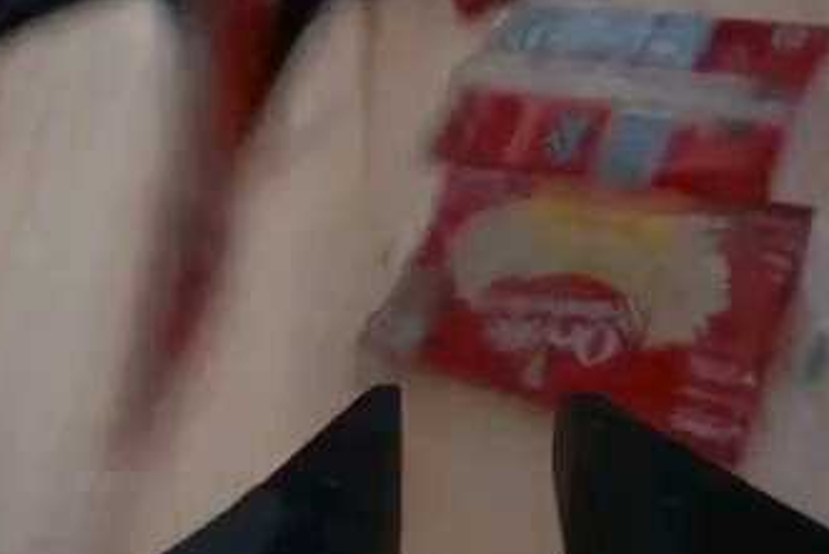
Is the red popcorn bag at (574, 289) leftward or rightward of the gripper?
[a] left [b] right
[b] right
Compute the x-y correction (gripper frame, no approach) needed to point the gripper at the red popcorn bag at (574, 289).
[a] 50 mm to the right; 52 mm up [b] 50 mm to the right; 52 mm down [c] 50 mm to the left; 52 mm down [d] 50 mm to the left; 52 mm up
[b] 50 mm to the right; 52 mm down
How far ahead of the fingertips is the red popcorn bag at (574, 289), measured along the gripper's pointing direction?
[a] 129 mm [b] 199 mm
[b] 199 mm
